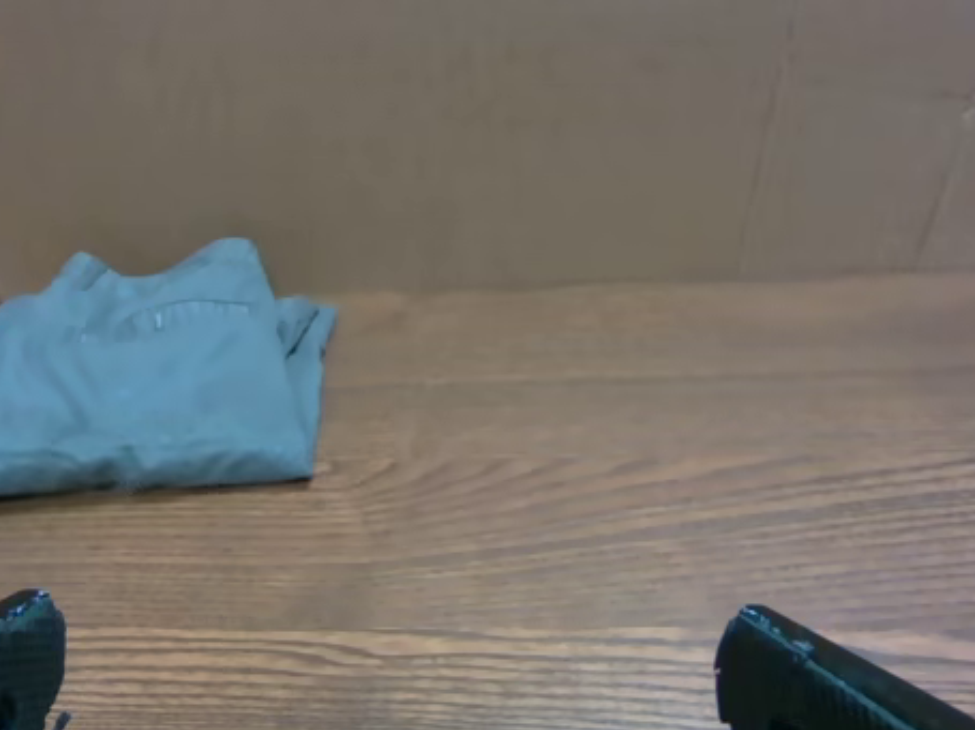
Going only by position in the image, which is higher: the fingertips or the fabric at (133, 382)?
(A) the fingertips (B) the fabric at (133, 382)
B
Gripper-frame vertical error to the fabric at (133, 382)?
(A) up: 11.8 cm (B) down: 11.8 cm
B
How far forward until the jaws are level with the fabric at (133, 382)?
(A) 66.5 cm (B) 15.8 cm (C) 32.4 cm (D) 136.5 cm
C
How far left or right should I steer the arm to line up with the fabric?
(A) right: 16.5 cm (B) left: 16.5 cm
B
